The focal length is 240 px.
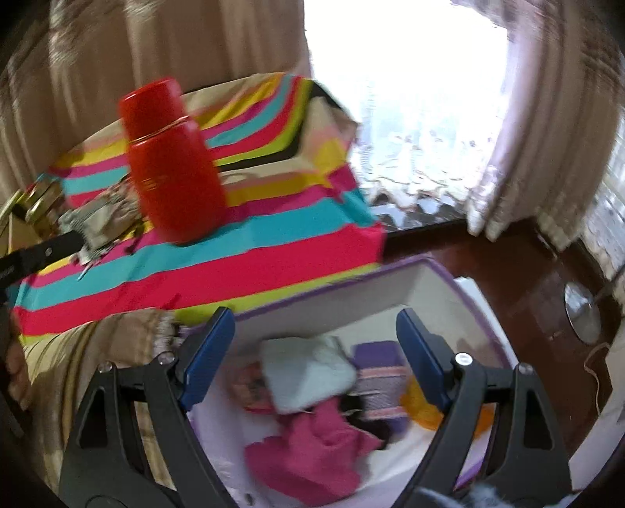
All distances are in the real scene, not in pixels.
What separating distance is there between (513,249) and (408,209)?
0.755 m

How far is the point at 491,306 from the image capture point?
2.815 feet

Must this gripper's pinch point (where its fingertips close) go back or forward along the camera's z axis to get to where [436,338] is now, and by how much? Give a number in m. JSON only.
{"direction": "back", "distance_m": 0.048}

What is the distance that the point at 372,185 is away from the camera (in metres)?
0.950

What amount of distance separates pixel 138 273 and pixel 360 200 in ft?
1.169

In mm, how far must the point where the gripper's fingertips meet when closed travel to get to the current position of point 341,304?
158

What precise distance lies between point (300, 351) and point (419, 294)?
0.580 ft

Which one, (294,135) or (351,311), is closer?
(351,311)

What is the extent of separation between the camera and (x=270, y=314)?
0.242 metres

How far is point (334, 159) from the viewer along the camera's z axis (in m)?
0.354

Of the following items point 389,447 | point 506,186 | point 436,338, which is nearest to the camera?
point 436,338

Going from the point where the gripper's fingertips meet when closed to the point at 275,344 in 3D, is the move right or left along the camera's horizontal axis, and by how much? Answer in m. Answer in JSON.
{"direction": "left", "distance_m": 0.049}

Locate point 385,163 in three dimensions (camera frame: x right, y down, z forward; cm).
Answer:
(27.7, -32.9, 87.5)

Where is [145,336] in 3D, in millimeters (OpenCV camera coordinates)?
(-160, 84, 173)

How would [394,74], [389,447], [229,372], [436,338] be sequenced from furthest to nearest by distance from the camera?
[394,74] → [229,372] → [389,447] → [436,338]

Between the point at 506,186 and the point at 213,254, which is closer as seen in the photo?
the point at 213,254

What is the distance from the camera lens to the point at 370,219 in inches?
13.37

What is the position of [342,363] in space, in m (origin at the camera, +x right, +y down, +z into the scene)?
(0.032, 0.137, 0.259)

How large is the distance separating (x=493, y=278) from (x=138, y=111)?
4.480 feet

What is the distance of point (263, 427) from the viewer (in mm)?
227

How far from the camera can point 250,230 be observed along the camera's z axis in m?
0.326

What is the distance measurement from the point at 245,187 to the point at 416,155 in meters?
0.750

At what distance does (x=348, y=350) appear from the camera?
0.996 ft

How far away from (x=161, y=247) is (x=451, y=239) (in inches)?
49.18

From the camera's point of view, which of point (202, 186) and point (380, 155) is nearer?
point (202, 186)

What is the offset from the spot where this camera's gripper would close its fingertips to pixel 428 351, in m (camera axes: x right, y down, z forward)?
(0.040, 0.002, -0.054)

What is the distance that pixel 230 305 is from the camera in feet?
0.817
